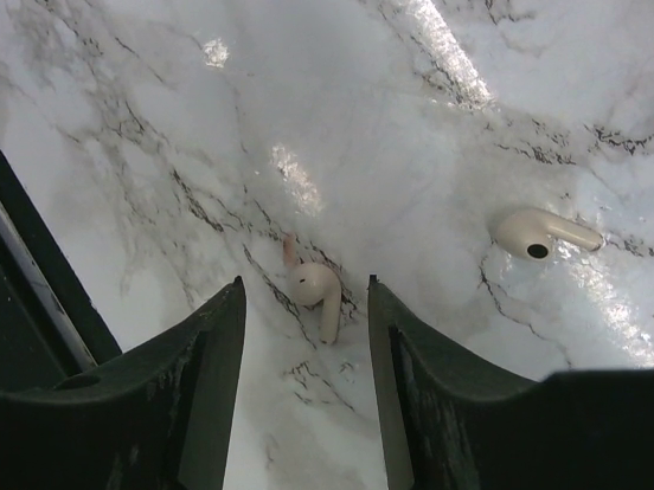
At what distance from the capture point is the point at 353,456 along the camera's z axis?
0.184 metres

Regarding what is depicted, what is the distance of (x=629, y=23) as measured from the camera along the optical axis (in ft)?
0.446

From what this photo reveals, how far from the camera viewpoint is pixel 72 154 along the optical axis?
0.620 feet

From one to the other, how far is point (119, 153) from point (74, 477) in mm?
154

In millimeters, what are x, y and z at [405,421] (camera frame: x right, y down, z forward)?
(14, 31, 82)

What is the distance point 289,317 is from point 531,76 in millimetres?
118

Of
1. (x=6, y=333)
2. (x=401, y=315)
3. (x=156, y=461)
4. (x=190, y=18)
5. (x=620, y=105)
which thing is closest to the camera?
(x=156, y=461)

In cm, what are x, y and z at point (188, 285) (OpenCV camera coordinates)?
(-5.6, 1.6, 18.7)

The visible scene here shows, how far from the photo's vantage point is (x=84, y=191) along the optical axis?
191mm

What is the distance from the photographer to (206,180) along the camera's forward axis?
17.7cm

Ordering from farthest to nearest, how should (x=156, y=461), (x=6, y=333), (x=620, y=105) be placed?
(x=6, y=333)
(x=620, y=105)
(x=156, y=461)

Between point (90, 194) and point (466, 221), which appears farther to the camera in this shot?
point (90, 194)

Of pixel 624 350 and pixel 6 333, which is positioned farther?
pixel 6 333

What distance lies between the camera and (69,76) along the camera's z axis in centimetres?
18.3

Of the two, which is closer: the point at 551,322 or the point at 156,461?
the point at 156,461

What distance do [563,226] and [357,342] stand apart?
3.20 inches

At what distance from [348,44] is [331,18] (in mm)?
11

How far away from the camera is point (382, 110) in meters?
0.157

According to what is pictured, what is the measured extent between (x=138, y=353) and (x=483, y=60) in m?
0.131

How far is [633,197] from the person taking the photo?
0.144 meters

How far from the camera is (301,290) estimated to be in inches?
6.61

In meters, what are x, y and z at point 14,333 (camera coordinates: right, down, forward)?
(-0.145, 0.041, 0.214)

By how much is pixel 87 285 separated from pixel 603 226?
20.0 cm
